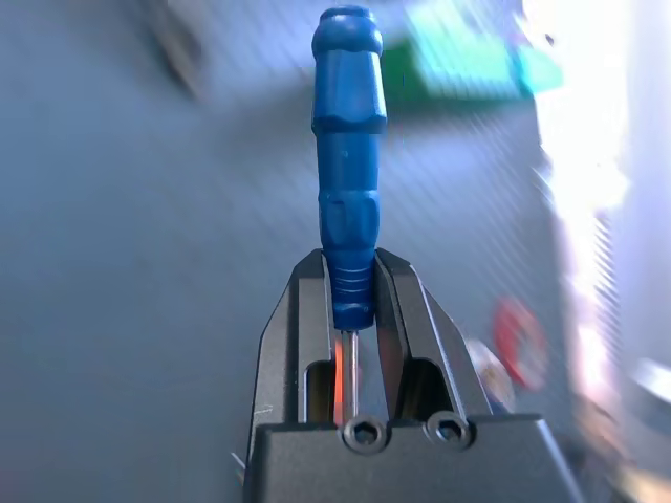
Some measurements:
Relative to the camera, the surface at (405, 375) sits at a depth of 8.8 centimeters.
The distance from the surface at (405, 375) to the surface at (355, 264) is 3.9 centimeters.
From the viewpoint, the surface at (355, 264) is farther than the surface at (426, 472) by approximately 6.1 centimeters.
